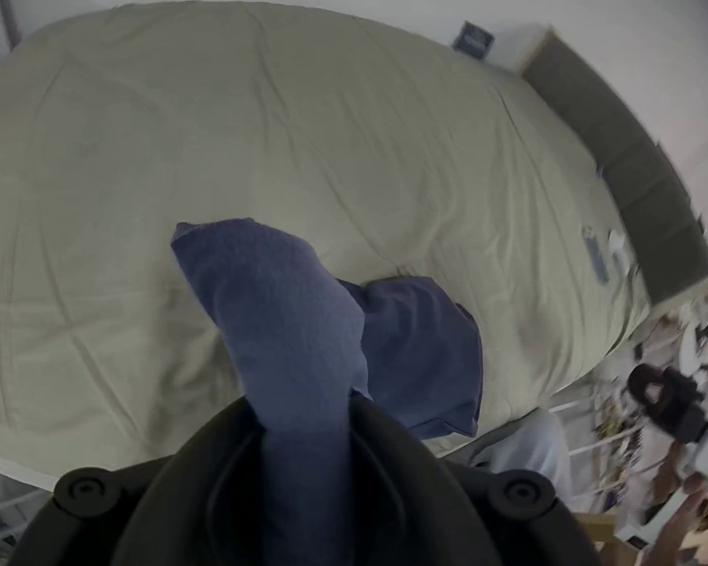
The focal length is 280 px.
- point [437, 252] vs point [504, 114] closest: point [437, 252]
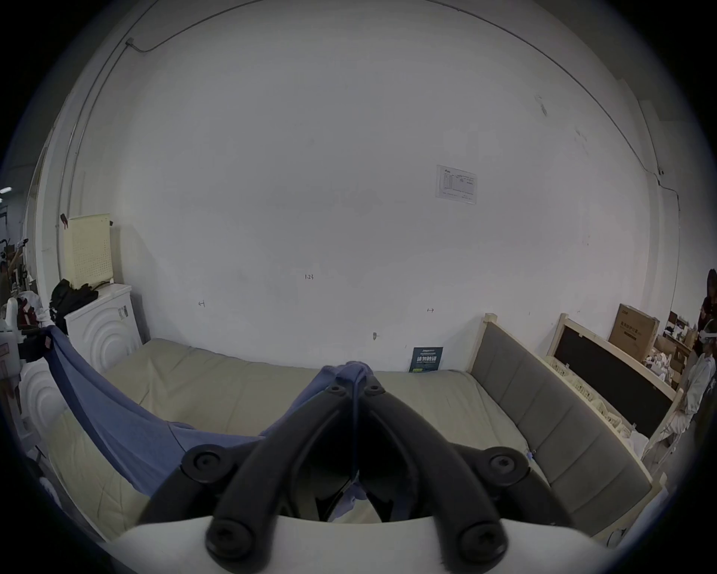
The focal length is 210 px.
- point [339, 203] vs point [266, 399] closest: point [266, 399]
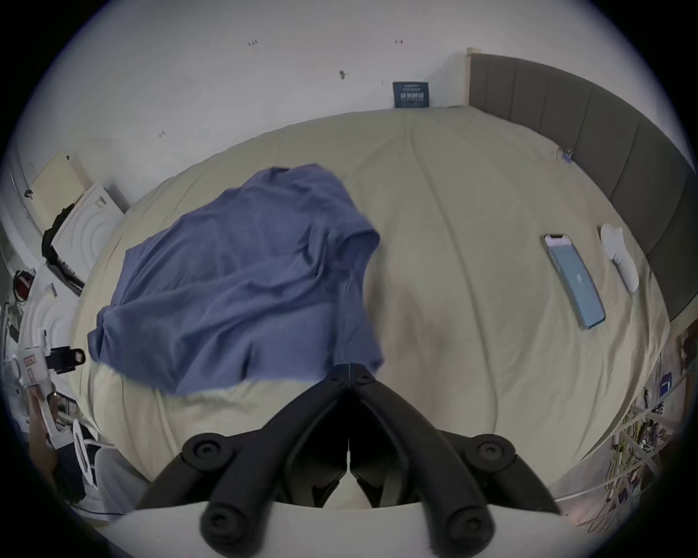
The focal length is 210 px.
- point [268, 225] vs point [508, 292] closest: point [508, 292]
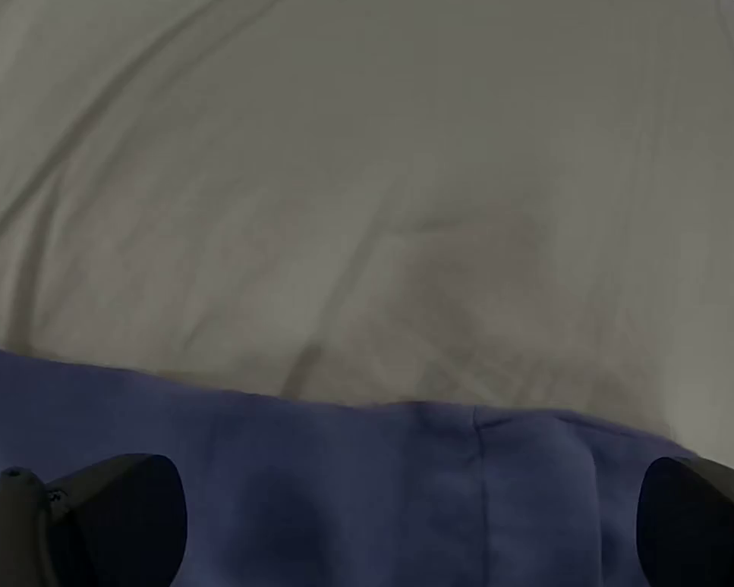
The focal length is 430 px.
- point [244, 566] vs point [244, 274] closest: point [244, 566]
